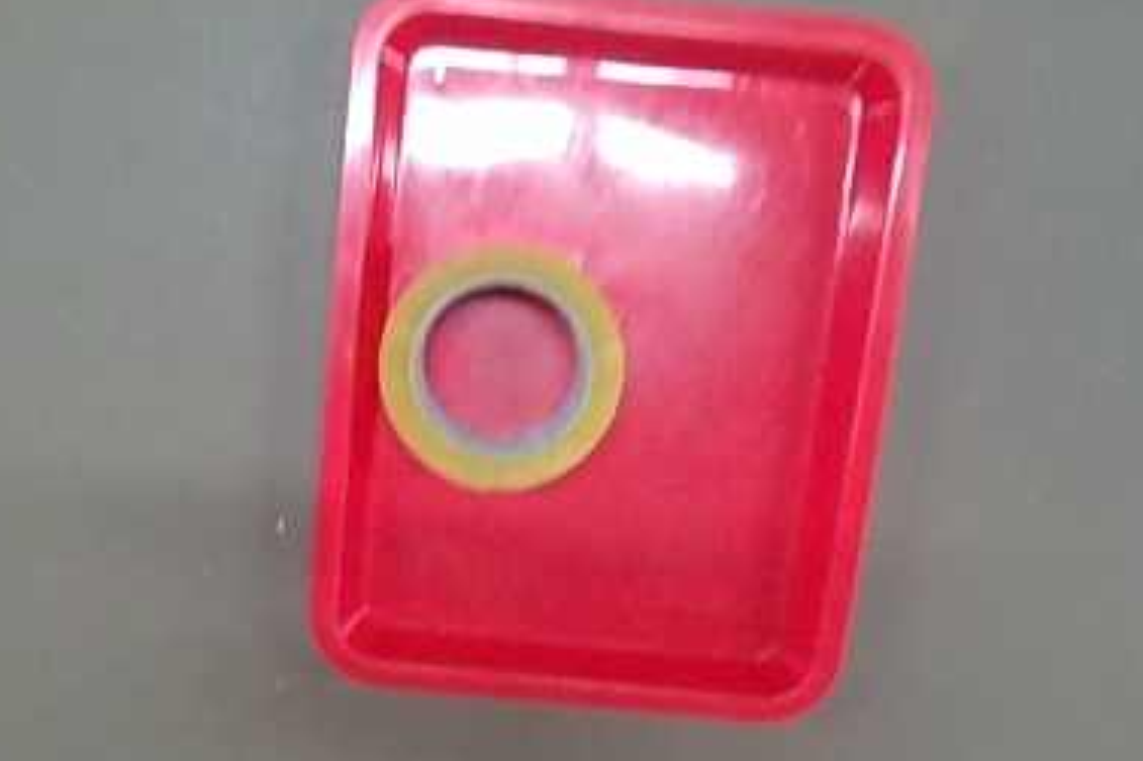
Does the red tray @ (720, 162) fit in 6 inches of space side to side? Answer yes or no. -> No
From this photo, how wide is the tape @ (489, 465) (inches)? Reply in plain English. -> The span of the tape @ (489, 465) from edge to edge is 4.4 inches.
